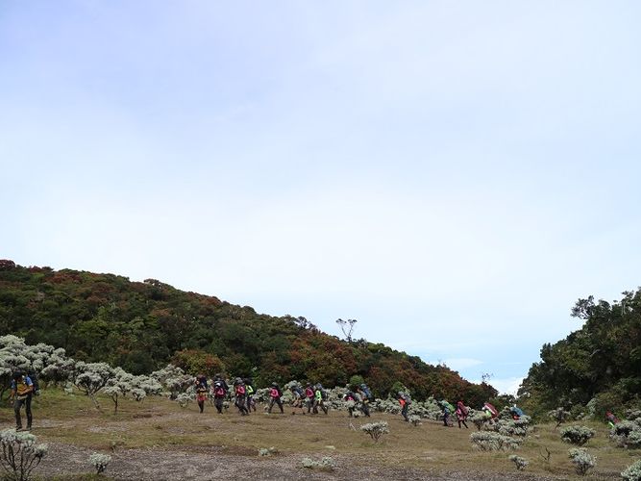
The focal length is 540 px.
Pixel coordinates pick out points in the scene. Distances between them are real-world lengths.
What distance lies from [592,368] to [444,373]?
16.6 metres

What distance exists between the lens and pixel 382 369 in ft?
160

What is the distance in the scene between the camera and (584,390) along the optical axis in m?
40.6

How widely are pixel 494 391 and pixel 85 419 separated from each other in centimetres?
4287

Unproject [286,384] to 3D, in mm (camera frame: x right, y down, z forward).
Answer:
(-2552, 10926, 41229)

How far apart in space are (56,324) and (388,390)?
27794 millimetres

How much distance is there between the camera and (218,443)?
17143 mm

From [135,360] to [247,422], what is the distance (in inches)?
789

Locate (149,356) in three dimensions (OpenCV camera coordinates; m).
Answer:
(-13.03, 8.84, 41.51)

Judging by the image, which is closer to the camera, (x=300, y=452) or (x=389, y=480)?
(x=389, y=480)

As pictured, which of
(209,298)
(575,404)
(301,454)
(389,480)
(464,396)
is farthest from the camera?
(209,298)

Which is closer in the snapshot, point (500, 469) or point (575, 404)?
point (500, 469)

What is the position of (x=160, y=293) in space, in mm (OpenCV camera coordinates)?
(-16853, 5649, 57542)

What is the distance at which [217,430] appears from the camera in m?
20.8

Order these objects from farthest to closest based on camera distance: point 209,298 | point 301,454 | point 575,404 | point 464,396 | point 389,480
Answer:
point 209,298 → point 464,396 → point 575,404 → point 301,454 → point 389,480

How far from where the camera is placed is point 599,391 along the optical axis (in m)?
39.3

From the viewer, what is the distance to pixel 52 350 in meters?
30.2

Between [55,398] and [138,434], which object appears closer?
[138,434]

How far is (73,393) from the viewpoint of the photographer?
2884 cm

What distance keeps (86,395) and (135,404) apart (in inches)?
117

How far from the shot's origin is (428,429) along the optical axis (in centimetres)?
2651

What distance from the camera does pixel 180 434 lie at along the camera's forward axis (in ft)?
62.2

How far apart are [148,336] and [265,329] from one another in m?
12.5
